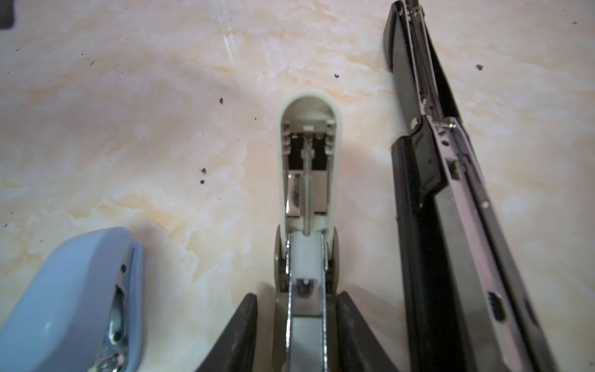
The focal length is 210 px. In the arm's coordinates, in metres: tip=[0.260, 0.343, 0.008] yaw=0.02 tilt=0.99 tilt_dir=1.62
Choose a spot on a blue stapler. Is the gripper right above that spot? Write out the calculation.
Blue stapler: at (73, 324)
Going straight down, the gripper lands at: (293, 304)
Error right in the image ~ -0.076 m
Error up in the image ~ -0.006 m
Image right, in the arm's axes = (cos(yaw), sin(yaw)) = (cos(0.02), sin(0.02)) = (1.000, 0.020)
Image up, in the arm's axes = (-sin(yaw), cos(yaw)) = (-0.020, 1.000)
Move = error right * image right + error up * image up = -0.076 * (1.000, 0.020) + (-0.006) * (-0.020, 1.000) = (-0.076, -0.008) m
Target = tip + move = (0.260, 0.343) + (-0.076, -0.008) = (0.184, 0.335) m
Length of the move = sqrt((-0.076)**2 + (-0.008)**2) = 0.076 m
Lined up (within 0.02 m)? 0.076 >= 0.02, so no
